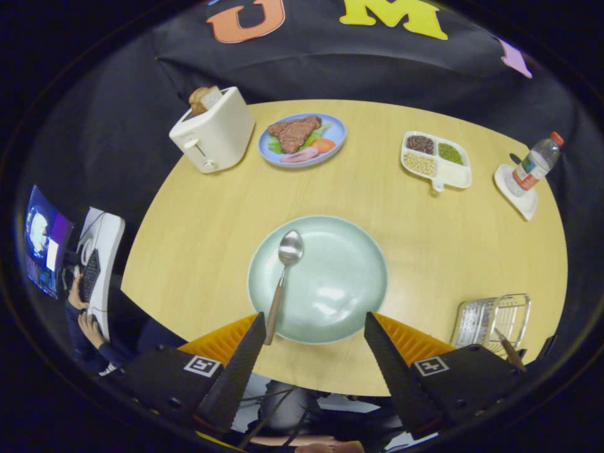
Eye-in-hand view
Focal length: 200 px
pixel (x=336, y=146) depth (from camera): 14.9in.
the spoon depth (from camera): 11.3in.
nearer to lens (the pale green plate / pixel (x=290, y=212)): The pale green plate.
white toaster position in the image: (x=216, y=129)
